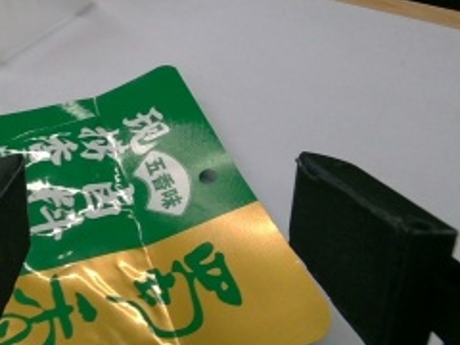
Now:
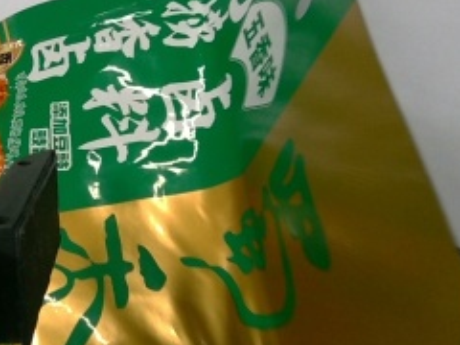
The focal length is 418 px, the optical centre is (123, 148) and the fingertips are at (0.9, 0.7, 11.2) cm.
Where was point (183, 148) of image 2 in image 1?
[100, 228]
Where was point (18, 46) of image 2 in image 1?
out of view
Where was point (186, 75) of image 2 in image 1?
[99, 179]
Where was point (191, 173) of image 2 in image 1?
[106, 243]
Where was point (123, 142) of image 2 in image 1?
[58, 226]
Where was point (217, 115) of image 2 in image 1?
[122, 208]
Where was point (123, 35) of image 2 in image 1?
[51, 149]
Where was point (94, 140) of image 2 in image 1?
[37, 225]
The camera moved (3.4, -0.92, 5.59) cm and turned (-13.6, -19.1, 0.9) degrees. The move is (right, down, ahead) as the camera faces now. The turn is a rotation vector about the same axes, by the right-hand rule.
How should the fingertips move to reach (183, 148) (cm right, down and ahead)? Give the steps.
Match in image 1: (100, 228)
Lens distortion: small
With the camera's turn undone = (100, 228) rotated by (13.6, 19.1, -0.9) degrees = (243, 127)
Disparity in x = 243 - 183 = 60 px
Pixels from centre = 243 - 123 = 120 px
Depth = (focal length * move right - pixels from centre * move ahead) / disparity = (418 * 3.4 - 120 * 5.59) / 60 = (1421.2 - 670.8) / 60 = 750.4 / 60 = 12.5 cm
Right of the camera = (x - centre x) * depth / focal length = (183 - 123) * 12.5 / 418 = 1.8 cm
Down from the camera = (y - centre y) * depth / focal length = (148 - 148) * 12.5 / 418 = 0.0 cm
From the fingertips = (right, down, depth) - fingertips = (1.8, 0.0, 12.5) - (0.9, 0.7, 11.2) = (0.9, -0.7, 1.3) cm
Between the fingers? maybe
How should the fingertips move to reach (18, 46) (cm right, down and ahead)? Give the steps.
Match in image 1: out of view, so can't triangulate
Depth by eye: about 17.1 cm
Right of the camera = (x - centre x) * depth / focal length = (18 - 123) * 17.1 / 418 = -4.3 cm
Down from the camera = (y - centre y) * depth / focal length = (46 - 148) * 17.1 / 418 = -4.2 cm
From the fingertips = (right, down, depth) - fingertips = (-4.3, -4.2, 17.1) - (0.9, 0.7, 11.2) = (-5.2, -4.9, 5.9) cm
Between the fingers? no
